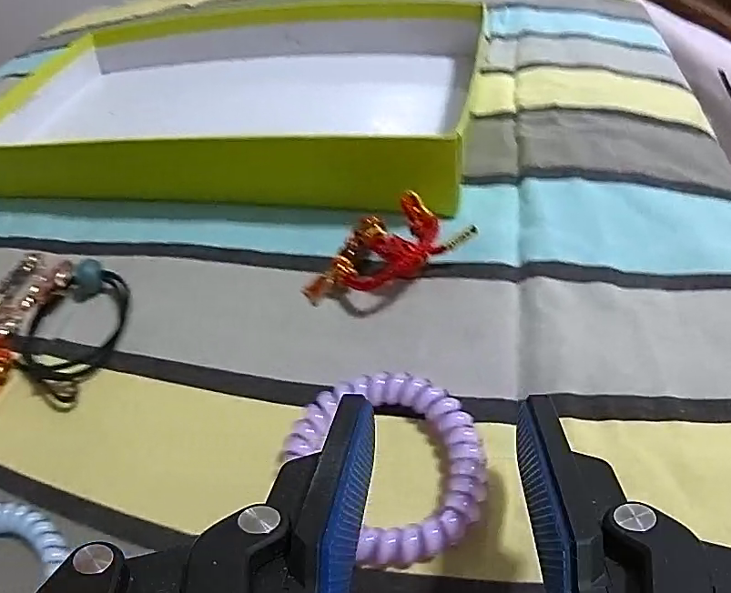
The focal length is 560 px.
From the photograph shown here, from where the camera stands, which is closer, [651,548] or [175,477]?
[651,548]

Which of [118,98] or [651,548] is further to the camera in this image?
[118,98]

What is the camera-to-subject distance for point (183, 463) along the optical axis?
0.483 ft

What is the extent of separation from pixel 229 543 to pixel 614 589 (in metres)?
0.055

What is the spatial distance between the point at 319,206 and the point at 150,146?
73mm

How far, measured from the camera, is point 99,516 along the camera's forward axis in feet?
0.448

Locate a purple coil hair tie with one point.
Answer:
(436, 484)

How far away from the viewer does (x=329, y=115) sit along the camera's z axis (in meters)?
0.260

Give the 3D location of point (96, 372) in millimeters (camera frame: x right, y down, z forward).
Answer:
(-91, 26, 172)

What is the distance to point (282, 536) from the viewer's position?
7.8 centimetres

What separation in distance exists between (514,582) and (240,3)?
0.459 metres

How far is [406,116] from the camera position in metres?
0.252

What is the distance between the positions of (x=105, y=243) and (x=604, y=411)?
19.8 centimetres

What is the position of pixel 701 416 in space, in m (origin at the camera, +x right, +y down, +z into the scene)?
(0.092, 0.035, 0.133)

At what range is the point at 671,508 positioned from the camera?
0.117 meters

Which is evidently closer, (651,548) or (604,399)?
(651,548)

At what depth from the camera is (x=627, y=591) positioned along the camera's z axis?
2.53 inches

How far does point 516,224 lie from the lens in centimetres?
19.6
